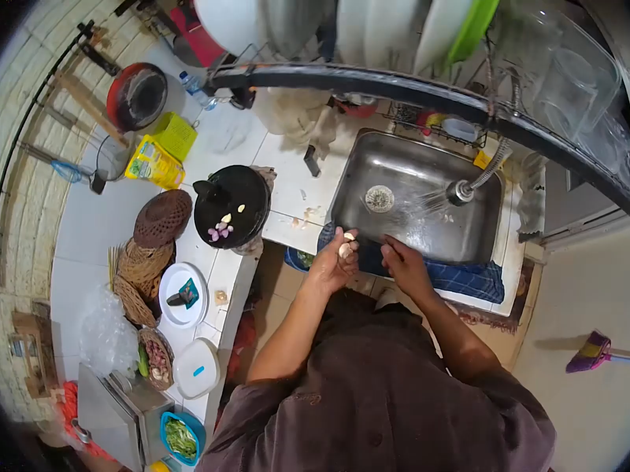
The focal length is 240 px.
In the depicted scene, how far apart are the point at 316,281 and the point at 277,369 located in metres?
0.175

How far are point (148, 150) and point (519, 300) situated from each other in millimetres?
1967

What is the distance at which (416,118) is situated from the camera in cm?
49.1

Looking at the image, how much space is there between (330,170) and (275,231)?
0.229 m

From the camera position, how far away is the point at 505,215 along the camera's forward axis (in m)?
0.529

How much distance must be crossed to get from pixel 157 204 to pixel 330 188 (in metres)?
0.588

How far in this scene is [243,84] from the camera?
226mm

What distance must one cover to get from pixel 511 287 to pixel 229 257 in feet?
2.666

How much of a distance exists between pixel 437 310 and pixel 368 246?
10.33 inches

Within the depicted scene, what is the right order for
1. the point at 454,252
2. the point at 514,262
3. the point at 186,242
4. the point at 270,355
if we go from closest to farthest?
1. the point at 270,355
2. the point at 514,262
3. the point at 454,252
4. the point at 186,242

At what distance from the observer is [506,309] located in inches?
18.72

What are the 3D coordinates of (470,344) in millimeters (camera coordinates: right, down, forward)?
(256, 185, 314)

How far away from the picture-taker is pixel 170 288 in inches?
27.19

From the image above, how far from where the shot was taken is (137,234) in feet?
2.157

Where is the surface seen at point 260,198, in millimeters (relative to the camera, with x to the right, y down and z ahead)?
(-153, -105, 662)

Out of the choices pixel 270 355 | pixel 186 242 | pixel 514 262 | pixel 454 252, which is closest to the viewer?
pixel 270 355

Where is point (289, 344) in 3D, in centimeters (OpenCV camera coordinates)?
(-4.6, 19.2, 40.0)

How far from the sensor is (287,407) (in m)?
0.227

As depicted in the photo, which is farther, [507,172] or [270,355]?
[507,172]

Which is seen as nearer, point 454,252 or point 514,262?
point 514,262

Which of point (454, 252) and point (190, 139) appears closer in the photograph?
point (454, 252)

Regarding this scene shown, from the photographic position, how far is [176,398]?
0.614 m

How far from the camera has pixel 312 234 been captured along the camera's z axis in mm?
643
